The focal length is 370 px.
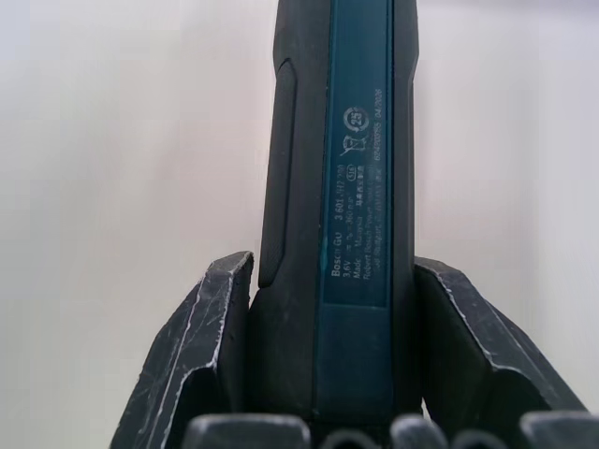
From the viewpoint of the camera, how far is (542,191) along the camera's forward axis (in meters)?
0.152

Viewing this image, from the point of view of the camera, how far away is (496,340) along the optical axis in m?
0.061

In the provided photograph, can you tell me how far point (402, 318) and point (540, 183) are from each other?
0.119 meters

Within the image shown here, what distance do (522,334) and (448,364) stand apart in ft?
0.045

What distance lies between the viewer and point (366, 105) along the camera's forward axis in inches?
3.15

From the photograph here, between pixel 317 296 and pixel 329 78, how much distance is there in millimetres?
48

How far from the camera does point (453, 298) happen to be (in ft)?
0.223

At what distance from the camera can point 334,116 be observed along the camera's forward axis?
0.079 meters

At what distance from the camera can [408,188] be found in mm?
79

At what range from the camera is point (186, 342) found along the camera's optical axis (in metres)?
0.061

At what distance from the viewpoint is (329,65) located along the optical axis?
0.082 meters

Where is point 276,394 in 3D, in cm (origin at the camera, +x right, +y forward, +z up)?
(-0.5, 7.0, -3.2)

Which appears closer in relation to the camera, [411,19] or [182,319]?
[182,319]

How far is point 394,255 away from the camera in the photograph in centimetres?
7.5

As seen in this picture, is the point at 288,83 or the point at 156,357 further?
the point at 288,83

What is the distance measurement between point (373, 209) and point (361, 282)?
1.5 centimetres

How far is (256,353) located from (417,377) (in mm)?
33

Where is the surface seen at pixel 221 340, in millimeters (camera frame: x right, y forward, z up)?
(-13, 61, -19)

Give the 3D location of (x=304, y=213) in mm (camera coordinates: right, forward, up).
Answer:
(1, 76, 2)

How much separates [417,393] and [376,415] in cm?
1.1
